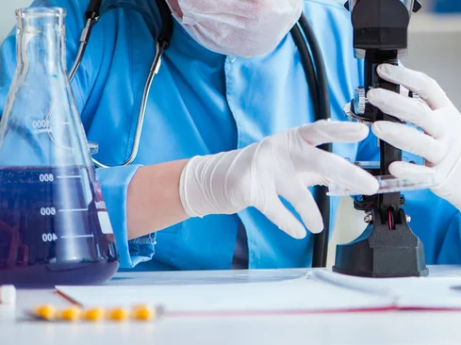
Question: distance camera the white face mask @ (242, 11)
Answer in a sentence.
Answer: In this image, the depth of the white face mask @ (242, 11) is roughly 132.1 centimeters.

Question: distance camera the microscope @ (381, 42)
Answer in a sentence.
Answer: In this image, the depth of the microscope @ (381, 42) is roughly 103.6 centimeters.

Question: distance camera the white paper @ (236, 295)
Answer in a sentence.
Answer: In this image, the depth of the white paper @ (236, 295) is roughly 95.2 centimeters.

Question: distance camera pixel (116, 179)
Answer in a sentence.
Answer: In this image, the depth of pixel (116, 179) is roughly 114.2 centimeters.

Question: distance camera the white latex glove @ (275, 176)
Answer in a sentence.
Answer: In this image, the depth of the white latex glove @ (275, 176) is roughly 108.2 centimeters.

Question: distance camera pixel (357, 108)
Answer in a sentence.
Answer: In this image, the depth of pixel (357, 108) is roughly 110.1 centimeters.

